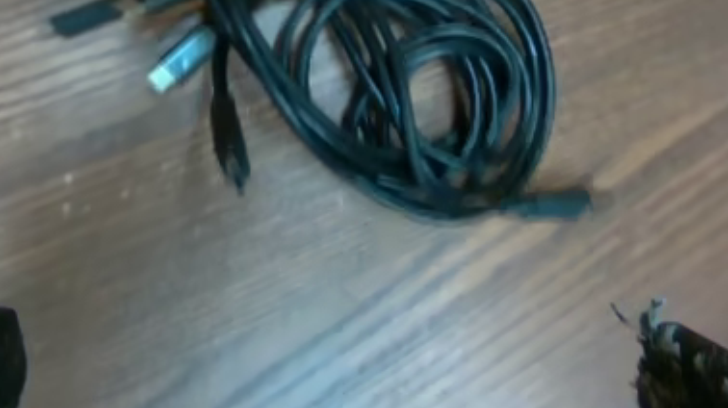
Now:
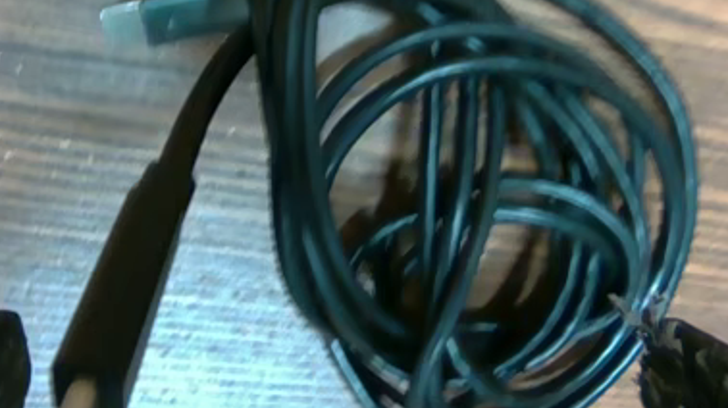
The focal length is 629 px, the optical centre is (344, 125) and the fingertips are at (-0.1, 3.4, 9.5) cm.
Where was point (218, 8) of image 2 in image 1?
[202, 43]
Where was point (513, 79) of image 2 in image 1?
out of view
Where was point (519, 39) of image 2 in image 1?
out of view
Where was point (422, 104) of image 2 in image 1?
[337, 35]
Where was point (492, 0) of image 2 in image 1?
out of view
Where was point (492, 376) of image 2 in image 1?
[465, 156]
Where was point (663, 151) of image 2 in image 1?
out of view
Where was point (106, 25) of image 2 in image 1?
[152, 89]
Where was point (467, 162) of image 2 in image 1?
[375, 49]
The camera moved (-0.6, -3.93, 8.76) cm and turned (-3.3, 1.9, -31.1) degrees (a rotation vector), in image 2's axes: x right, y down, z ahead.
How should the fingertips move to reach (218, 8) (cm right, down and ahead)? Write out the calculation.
Same point in image 1: (202, 43)
Lens distortion: small
With the camera's turn undone = (202, 43) rotated by (3.3, -1.9, 31.1) degrees = (253, -62)
Parallax in y = -62 - 8 = -70 px
Pixels from centre = -62 - 125 = -187 px
Depth = (focal length * move down - pixels from centre * move ahead) / parallax = (629 * (-3.93) - (-187) * 8.76) / (-70) = (-2471.97 - (-1638.12)) / (-70) = -833.85 / (-70) = 11.9 cm
Right of the camera = (x - centre x) * depth / focal length = (218 - 344) * 11.9 / 629 = -2.4 cm
Down from the camera = (y - centre y) * depth / focal length = (8 - 125) * 11.9 / 629 = -2.2 cm
From the fingertips = (right, down, depth) - fingertips = (-2.4, -2.2, 11.9) - (-0.1, 3.4, 9.5) = (-2.3, -5.6, 2.4) cm
Is that point where the fingertips would close? no
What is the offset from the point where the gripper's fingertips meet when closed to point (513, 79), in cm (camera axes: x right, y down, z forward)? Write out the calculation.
Same point in image 1: out of view, so can't triangulate
Depth by eye ≈ 13.0 cm
Right of the camera = (x - centre x) * depth / focal length = (513 - 344) * 13.0 / 629 = 3.5 cm
Down from the camera = (y - centre y) * depth / focal length = (79 - 125) * 13.0 / 629 = -1.0 cm
From the fingertips = (right, down, depth) - fingertips = (3.5, -1.0, 13.0) - (-0.1, 3.4, 9.5) = (3.6, -4.4, 3.5) cm
Is that point where the fingertips would close? no
